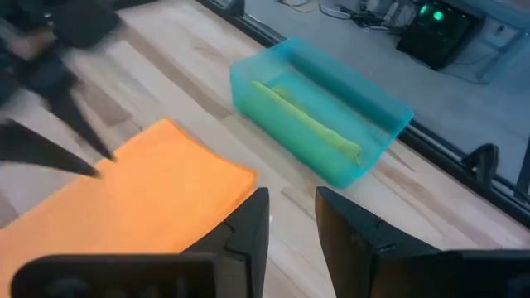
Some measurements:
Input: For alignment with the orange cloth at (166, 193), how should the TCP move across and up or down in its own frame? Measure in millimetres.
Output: The gripper should go 135 mm to the left and 114 mm down.
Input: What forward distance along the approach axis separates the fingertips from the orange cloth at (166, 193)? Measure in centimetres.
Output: About 20.1 cm along the axis.
